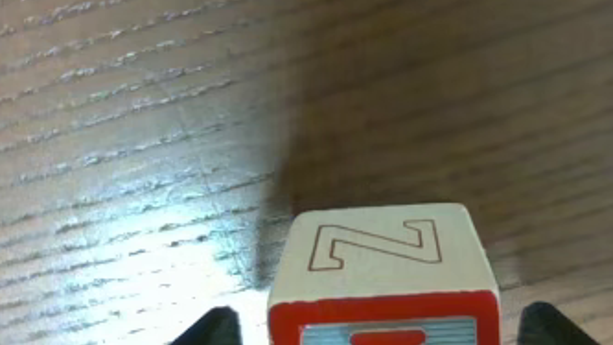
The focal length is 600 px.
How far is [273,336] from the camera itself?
7.5 centimetres

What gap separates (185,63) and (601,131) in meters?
0.069

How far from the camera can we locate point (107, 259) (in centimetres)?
10.9

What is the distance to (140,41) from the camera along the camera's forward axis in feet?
0.319

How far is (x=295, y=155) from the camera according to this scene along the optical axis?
0.329ft

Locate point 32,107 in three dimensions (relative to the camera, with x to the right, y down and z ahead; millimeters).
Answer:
(-45, -11, 102)

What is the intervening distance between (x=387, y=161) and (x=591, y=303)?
0.045 m

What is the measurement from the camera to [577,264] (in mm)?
101

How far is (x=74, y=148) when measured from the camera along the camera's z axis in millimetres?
104

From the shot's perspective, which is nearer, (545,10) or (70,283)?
(545,10)

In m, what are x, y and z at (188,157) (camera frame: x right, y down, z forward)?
(-0.019, -0.003, 0.102)

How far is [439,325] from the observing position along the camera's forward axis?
72mm

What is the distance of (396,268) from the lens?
78 mm

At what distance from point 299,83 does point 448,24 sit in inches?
1.01

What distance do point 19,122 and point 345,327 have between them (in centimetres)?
6.6

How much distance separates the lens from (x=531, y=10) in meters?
0.089

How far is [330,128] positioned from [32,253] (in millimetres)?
57

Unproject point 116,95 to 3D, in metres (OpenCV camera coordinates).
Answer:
(-0.030, -0.013, 0.100)

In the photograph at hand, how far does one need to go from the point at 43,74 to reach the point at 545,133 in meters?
0.082
